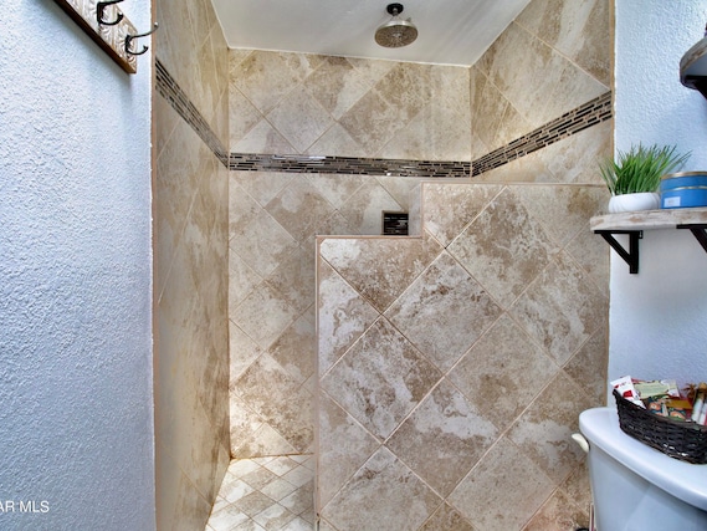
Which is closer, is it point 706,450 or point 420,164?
point 706,450

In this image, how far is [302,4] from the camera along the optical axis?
1.65m

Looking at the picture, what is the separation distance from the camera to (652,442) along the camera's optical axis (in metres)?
0.85

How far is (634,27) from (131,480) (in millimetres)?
1916

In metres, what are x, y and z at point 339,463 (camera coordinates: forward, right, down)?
(1.19, -0.04, 0.65)

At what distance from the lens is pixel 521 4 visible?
1.64m

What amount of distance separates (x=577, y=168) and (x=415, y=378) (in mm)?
1026

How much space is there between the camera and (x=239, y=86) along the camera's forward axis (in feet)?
6.59

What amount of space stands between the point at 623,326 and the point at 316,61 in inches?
77.9

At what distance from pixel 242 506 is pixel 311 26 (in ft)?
7.52

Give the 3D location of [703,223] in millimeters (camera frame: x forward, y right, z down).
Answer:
(812, 811, -98)

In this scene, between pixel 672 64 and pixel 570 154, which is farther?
pixel 570 154

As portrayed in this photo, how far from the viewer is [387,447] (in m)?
1.21

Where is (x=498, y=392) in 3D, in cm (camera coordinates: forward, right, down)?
(125, 51, 45)

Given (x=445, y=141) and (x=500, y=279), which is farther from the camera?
(x=445, y=141)

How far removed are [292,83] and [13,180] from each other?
1783mm

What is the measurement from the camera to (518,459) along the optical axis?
4.11 ft

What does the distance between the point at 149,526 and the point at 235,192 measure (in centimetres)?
154

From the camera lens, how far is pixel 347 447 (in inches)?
46.8

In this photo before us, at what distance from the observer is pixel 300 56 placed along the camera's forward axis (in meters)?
2.05

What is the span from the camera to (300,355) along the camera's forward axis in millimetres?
2055

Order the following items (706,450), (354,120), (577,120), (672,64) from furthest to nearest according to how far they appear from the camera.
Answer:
1. (354,120)
2. (577,120)
3. (672,64)
4. (706,450)

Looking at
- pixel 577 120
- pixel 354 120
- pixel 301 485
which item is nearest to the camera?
pixel 577 120
